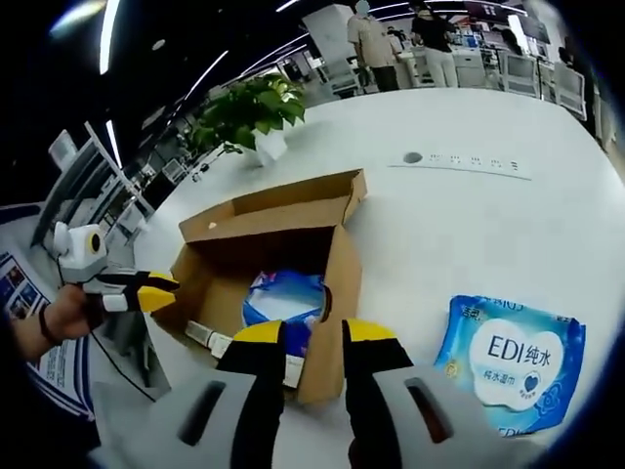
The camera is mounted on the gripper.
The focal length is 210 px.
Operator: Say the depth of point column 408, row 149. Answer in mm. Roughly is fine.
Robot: 370 mm
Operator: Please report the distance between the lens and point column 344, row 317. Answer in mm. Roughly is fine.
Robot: 174 mm
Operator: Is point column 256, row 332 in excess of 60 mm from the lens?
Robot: yes
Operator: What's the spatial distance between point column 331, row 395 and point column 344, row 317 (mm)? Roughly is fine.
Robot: 78 mm
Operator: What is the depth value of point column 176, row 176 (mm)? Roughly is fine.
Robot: 4145 mm
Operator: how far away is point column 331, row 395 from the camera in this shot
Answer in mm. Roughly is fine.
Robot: 142 mm
